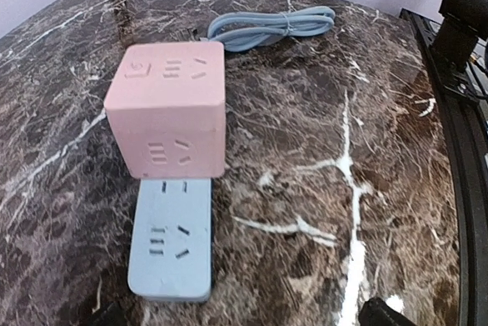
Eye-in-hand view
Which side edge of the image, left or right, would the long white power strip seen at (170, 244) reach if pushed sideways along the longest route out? right
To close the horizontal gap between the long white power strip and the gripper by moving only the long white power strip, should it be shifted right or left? right
